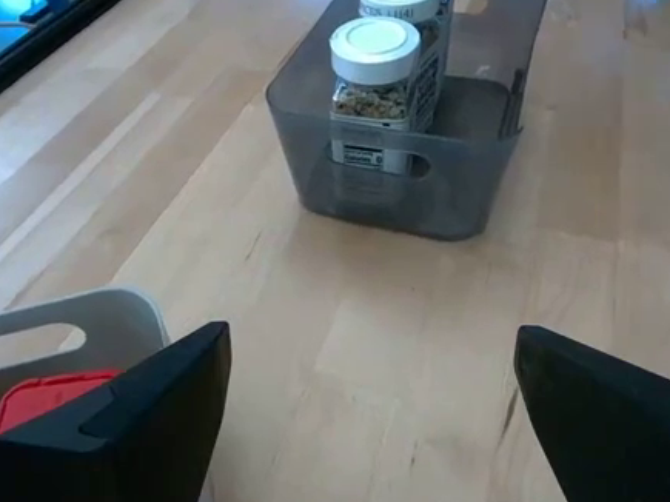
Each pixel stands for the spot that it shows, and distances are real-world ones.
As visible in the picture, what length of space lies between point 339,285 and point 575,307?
129 millimetres

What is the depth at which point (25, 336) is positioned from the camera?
280 millimetres

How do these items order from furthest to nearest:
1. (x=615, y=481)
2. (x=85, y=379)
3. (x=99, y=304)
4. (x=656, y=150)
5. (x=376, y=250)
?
(x=656, y=150) → (x=376, y=250) → (x=99, y=304) → (x=85, y=379) → (x=615, y=481)

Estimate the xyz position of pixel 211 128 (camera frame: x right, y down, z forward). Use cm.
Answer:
(-9.9, -9.8, 39.8)

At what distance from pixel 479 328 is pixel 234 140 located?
0.761 feet

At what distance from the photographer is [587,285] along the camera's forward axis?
28.2cm

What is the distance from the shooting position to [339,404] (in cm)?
24.6

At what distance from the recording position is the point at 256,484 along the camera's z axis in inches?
8.78

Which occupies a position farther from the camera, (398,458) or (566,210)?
(566,210)

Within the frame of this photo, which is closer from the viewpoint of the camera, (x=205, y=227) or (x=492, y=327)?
(x=492, y=327)

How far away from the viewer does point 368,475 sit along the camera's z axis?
8.81 inches

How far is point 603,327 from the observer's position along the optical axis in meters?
0.264

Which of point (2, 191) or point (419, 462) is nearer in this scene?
point (419, 462)

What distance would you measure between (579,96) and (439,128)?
116 mm

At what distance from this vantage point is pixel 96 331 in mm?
200

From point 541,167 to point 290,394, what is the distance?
0.751 ft

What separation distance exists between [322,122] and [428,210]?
0.078m

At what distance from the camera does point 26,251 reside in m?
0.323

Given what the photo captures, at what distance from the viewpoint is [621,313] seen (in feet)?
0.883

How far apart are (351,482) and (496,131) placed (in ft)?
0.873

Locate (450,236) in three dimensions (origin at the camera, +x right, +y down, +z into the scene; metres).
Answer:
(0.069, -0.009, 0.304)

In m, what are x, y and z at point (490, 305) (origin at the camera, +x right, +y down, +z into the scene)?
(0.085, 0.030, 0.277)

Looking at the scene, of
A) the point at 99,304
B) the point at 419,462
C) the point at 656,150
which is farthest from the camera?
the point at 656,150
